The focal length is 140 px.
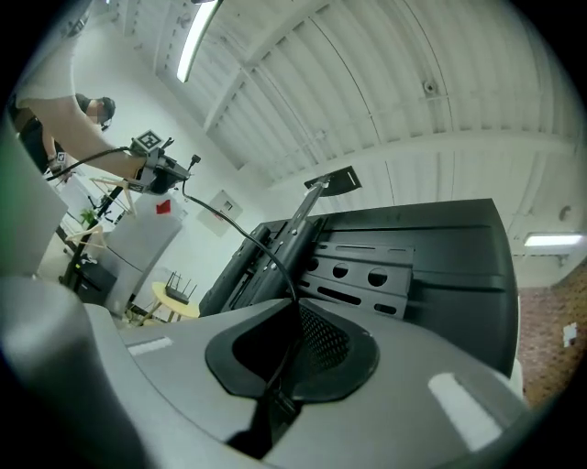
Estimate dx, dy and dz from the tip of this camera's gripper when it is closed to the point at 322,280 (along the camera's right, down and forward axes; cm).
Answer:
(5.9, 3.4, 13.5)

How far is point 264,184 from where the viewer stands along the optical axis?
2.493m

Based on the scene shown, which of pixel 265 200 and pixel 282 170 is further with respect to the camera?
pixel 265 200

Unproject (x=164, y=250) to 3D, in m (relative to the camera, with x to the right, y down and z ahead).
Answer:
(-1.671, 0.229, 1.410)

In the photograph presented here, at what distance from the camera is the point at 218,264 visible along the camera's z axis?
76.30 inches

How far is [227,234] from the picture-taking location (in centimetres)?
202.7

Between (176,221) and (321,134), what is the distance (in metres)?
1.893

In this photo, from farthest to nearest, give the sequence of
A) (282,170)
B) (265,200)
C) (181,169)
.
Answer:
(265,200)
(282,170)
(181,169)

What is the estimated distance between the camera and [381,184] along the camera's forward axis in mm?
1522

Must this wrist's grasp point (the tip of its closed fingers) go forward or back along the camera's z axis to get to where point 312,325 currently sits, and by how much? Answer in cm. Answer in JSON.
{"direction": "back", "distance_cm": 2.0}

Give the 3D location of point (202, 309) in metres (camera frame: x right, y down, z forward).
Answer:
(-0.276, 0.231, 0.344)

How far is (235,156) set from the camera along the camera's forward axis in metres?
2.268

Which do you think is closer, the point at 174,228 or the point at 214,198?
the point at 174,228

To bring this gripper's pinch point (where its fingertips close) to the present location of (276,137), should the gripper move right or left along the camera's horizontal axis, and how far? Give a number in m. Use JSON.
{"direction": "left", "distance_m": 0.227}

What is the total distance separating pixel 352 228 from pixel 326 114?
146.6 cm

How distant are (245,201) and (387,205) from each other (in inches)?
86.17

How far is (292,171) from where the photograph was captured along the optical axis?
208.9 cm

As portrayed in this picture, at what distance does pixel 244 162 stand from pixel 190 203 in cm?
129.2

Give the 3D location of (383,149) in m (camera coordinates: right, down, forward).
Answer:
(0.865, -0.799, 1.074)

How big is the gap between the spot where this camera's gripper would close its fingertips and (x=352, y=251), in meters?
0.181

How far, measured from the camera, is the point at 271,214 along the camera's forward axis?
2.642 m

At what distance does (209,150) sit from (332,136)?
1969 millimetres

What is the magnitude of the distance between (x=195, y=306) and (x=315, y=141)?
2.368 metres

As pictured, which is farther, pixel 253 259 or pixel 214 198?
pixel 214 198

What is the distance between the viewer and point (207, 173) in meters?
1.928

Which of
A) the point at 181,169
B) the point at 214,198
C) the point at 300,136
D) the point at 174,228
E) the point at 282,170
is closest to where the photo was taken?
the point at 181,169

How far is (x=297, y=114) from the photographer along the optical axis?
4.259 feet
